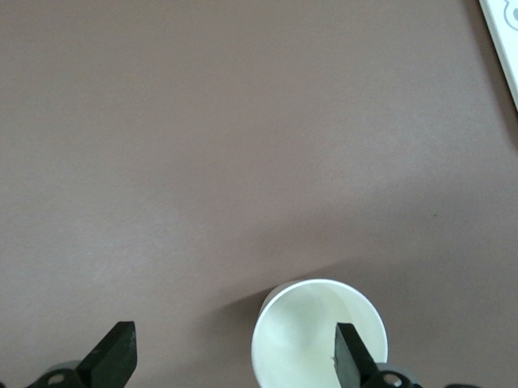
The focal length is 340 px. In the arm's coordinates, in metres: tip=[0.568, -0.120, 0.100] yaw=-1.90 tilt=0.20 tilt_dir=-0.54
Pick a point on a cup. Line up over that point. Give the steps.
Cup: at (293, 339)
Spot straight below the gripper: (238, 306)
Offset right in the image ≈ 0.042 m
Offset up in the image ≈ -0.025 m
Image right, in the arm's axes = (cos(yaw), sin(yaw)) = (cos(-1.90), sin(-1.90)) = (-0.323, -0.946)
Image up, in the arm's axes = (-sin(yaw), cos(yaw)) = (0.946, -0.323)
Move = offset right × image right + offset up × image up = 0.042 × (-0.323, -0.946) + (-0.025) × (0.946, -0.323) = (-0.037, -0.032) m
Target = tip + move = (0.568, -0.120) + (-0.037, -0.032) = (0.531, -0.152) m
Distance to move = √((-0.037)² + (-0.032)²) = 0.049 m
Lined up before moving (within 0.02 m)? 0.049 ≥ 0.02, so no
